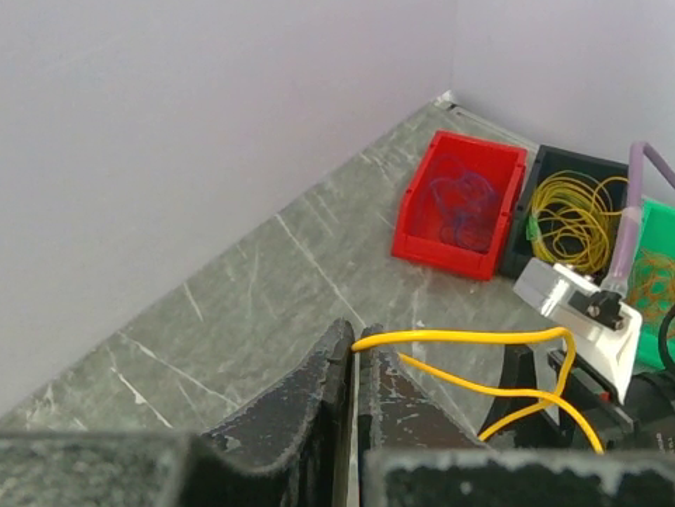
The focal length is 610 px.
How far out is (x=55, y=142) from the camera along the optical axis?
54.9 cm

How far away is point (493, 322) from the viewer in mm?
670

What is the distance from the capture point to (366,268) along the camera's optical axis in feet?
2.414

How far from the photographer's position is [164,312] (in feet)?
2.347

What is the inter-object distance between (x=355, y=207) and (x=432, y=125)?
20.7 centimetres

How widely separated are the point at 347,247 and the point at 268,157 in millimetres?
146

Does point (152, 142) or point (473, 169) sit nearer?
point (152, 142)

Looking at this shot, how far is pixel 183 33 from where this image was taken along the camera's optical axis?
58.7cm

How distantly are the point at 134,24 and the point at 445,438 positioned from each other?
55.6cm

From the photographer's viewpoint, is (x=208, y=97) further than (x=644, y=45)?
No

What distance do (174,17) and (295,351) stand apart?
353 mm

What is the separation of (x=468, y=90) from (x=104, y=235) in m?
0.601

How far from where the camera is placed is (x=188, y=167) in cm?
67.0

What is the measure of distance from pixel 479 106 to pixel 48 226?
2.156ft

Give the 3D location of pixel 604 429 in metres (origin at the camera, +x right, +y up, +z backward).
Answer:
(0.138, -0.091, -0.301)

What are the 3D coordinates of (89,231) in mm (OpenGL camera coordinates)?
(-244, 22, -617)

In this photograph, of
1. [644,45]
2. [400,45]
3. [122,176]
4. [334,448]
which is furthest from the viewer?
[400,45]

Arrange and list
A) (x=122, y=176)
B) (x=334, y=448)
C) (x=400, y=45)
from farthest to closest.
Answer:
(x=400, y=45) → (x=122, y=176) → (x=334, y=448)

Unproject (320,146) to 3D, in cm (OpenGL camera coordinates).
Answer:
(-2.1, 14.2, -81.5)

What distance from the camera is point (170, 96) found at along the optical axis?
0.611 m

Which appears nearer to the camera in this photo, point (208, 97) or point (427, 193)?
point (208, 97)

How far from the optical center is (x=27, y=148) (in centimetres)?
53.3

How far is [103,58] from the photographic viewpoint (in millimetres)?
543
